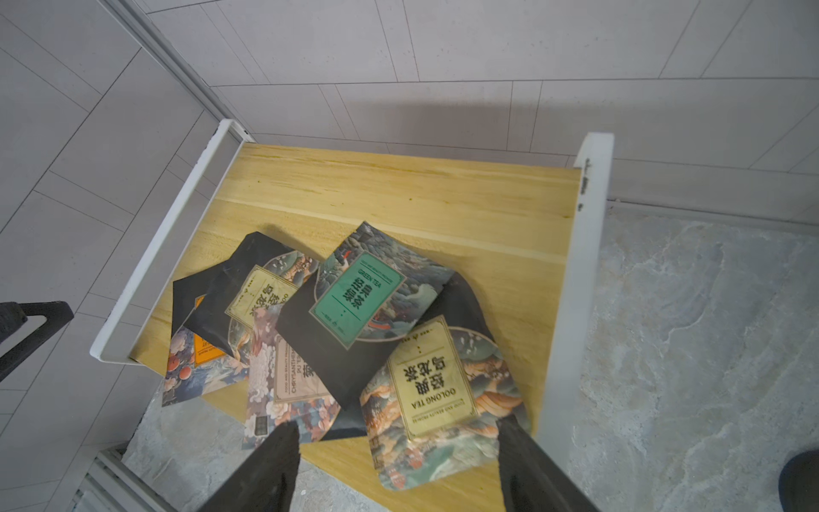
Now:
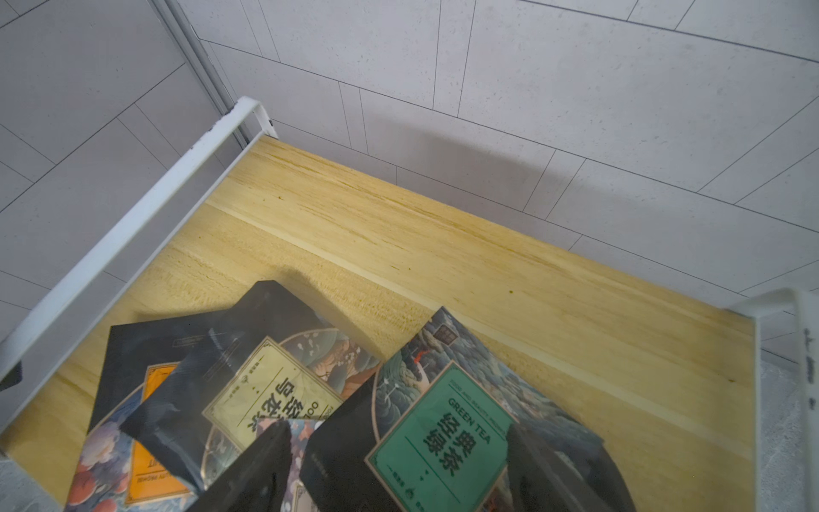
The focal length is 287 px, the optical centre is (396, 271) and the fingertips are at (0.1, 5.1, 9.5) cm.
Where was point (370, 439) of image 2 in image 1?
[312, 301]
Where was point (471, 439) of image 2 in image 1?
[369, 288]
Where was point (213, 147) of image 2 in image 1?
[208, 158]
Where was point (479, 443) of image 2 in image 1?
[374, 289]
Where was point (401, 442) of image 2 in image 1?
[330, 299]
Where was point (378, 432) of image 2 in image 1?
[316, 297]
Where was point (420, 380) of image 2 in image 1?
[343, 265]
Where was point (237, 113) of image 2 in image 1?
[220, 131]
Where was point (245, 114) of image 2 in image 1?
[226, 130]
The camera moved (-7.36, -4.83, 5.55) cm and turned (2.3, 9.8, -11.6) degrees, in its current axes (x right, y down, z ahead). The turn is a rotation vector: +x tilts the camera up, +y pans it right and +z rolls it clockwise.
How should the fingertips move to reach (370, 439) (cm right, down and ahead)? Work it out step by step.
Match in image 1: (312, 301)
Lens distortion: small
With the camera's turn undone = (312, 301) rotated by (-2.3, -9.8, 11.6) degrees = (249, 291)
Parallax in y = 291 - 439 = -148 px
Pixels from centre = 291 - 271 = 20 px
Depth = (focal length * move down - pixels from centre * move ahead) / parallax = (287 * (-4.83) - 20 * 5.55) / (-148) = (-1386.21 - 111) / (-148) = -1497.21 / (-148) = 10.1 cm
Right of the camera: about -0.9 cm
Down from the camera: about 5.5 cm
From the fingertips = (right, down, depth) - fingertips = (-0.9, 5.5, 10.1) - (0.1, 5.1, 9.5) = (-1.0, 0.4, 0.6) cm
Would closing now pinch that exact spot? yes
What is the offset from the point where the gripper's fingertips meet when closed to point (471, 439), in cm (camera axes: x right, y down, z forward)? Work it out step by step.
Match in image 1: (369, 288)
Lens distortion: small
With the camera's turn undone = (369, 288) rotated by (-2.3, -9.8, 11.6) degrees = (314, 289)
Parallax in x = 314 - 471 = -157 px
Pixels from centre = 314 - 396 = -82 px
Depth = (focal length * move right - pixels from centre * move ahead) / parallax = (287 * (-7.36) - (-82) * 5.55) / (-157) = (-2112.32 - (-455.1)) / (-157) = -1657.22 / (-157) = 10.6 cm
Right of the camera: about 2.8 cm
Down from the camera: about 5.8 cm
From the fingertips = (right, down, depth) - fingertips = (2.8, 5.8, 10.6) - (0.1, 5.1, 9.5) = (2.7, 0.7, 1.1) cm
Would closing now pinch that exact spot? maybe
